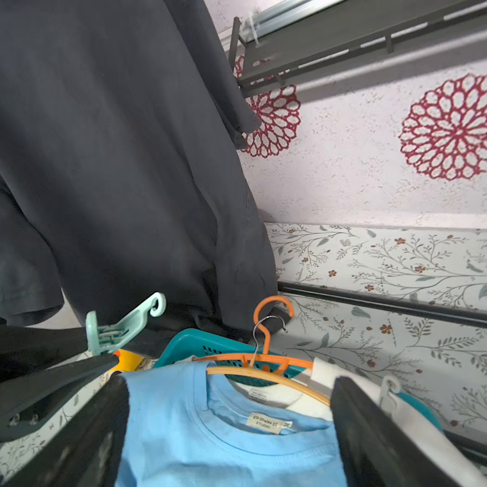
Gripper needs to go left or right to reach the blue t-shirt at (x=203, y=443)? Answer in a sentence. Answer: In the photo, the blue t-shirt at (x=203, y=443) is found to the left of the gripper.
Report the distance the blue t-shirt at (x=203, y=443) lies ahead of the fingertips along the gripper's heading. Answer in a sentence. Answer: Counting only the direction the gripper points, the blue t-shirt at (x=203, y=443) is ahead of the jaw tips by 0.105 metres.
